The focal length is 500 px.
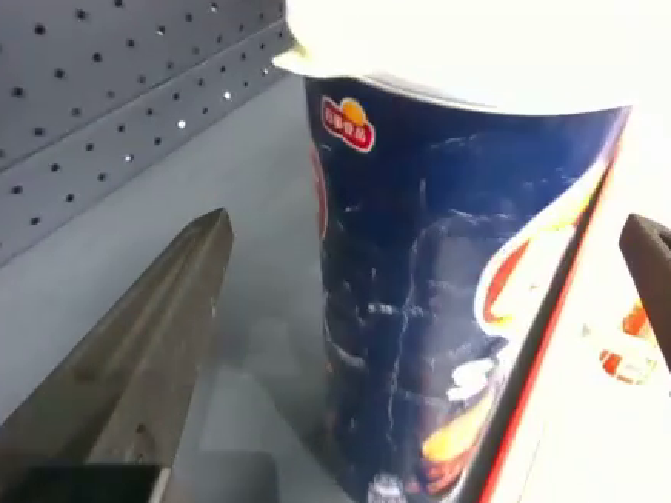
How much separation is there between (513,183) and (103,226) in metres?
0.311

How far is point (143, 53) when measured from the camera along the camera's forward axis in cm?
35.5

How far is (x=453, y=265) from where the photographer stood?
0.104 metres

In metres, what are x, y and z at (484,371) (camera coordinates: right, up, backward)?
(0.041, -0.033, -0.135)

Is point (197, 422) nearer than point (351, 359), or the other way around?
point (351, 359)

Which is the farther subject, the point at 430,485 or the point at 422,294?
the point at 430,485

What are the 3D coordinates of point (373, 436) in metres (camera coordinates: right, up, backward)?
(0.013, -0.060, -0.161)

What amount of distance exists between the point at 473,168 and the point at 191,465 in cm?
19.9

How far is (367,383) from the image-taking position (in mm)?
144

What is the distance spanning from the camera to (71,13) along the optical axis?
0.305 metres

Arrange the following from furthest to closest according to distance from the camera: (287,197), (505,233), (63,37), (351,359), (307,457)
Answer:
(287,197)
(63,37)
(307,457)
(351,359)
(505,233)

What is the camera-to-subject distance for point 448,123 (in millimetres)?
83

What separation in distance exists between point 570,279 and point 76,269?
0.301 metres

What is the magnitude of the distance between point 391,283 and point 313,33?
5.5 centimetres

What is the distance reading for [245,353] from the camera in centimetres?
27.0

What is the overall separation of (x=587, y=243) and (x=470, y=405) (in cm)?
22.9

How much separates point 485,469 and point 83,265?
0.255 meters

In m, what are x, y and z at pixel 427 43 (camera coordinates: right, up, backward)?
(0.015, 0.034, -0.082)

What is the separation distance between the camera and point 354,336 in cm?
13.5

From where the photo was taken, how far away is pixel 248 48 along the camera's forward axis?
44.3 cm

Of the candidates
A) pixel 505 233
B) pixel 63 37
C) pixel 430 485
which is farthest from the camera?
pixel 63 37

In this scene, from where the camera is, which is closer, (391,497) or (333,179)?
(333,179)

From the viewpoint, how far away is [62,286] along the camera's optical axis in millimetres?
307
